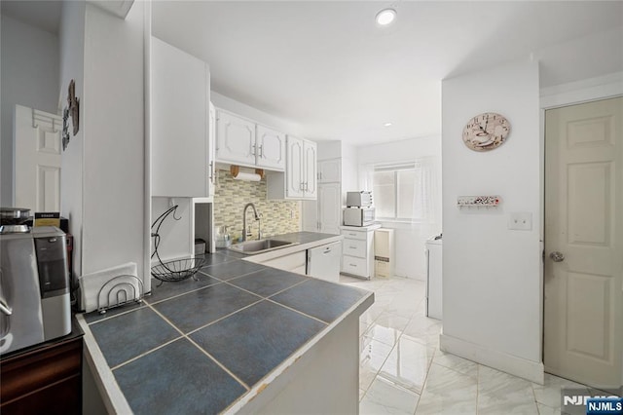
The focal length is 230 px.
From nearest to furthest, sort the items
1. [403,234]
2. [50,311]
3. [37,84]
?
[50,311], [37,84], [403,234]

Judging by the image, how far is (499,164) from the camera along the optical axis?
1824 mm

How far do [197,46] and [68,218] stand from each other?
139 centimetres

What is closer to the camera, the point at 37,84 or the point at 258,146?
the point at 37,84

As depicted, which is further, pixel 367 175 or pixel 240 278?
pixel 367 175

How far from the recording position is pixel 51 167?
1465mm

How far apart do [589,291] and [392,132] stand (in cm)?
278

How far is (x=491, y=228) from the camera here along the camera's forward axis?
6.11 ft

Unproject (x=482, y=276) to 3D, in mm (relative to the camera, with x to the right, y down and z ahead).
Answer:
(1421, 571, 1896)

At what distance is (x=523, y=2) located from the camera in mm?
1271

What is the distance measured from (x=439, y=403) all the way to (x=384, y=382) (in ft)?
1.17

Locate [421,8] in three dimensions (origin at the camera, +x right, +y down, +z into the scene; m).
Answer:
(0.63, -1.14, 1.30)

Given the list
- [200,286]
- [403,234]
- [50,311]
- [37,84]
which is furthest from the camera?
[403,234]

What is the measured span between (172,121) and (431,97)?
97.3 inches

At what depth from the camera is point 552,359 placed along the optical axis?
5.96 feet

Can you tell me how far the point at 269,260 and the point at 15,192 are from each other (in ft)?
5.36

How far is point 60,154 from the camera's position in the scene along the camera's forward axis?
57.9 inches

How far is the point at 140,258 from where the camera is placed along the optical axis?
3.37 ft

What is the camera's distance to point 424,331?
7.93 ft

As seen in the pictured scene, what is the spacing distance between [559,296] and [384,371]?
1.51 meters

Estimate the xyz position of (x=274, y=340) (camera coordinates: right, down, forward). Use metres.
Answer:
(-0.11, 0.41, 0.71)

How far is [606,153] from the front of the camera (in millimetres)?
1659
